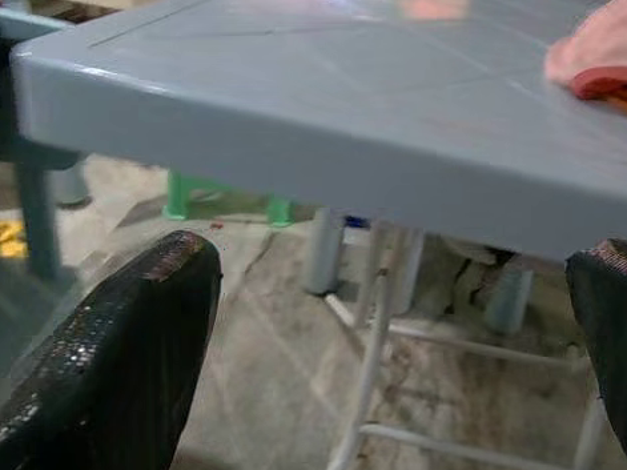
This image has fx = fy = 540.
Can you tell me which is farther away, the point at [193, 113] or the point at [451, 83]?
point at [451, 83]
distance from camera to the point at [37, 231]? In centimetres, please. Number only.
84.0
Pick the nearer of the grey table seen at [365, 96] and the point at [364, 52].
grey table seen at [365, 96]
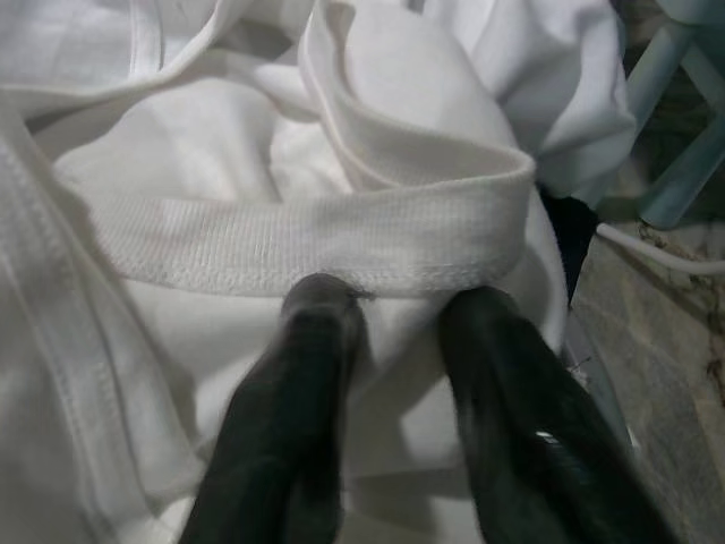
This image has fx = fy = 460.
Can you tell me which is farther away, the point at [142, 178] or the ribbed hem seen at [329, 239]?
point at [142, 178]
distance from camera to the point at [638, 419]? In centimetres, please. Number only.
76.6
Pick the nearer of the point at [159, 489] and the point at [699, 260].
point at [159, 489]
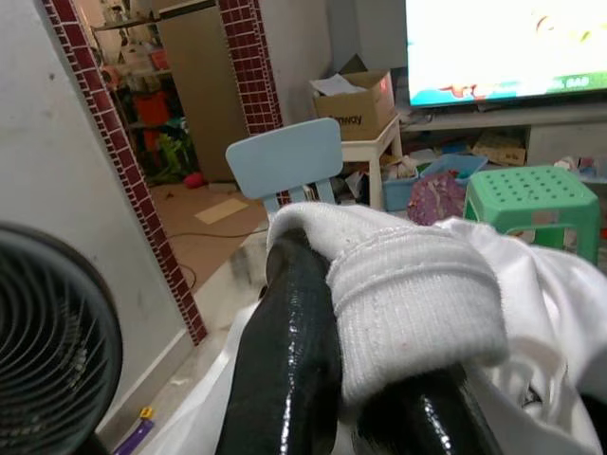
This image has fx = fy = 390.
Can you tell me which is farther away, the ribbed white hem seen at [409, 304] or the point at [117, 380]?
point at [117, 380]
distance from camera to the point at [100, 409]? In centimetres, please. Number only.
37.9
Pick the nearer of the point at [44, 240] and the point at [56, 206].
point at [44, 240]
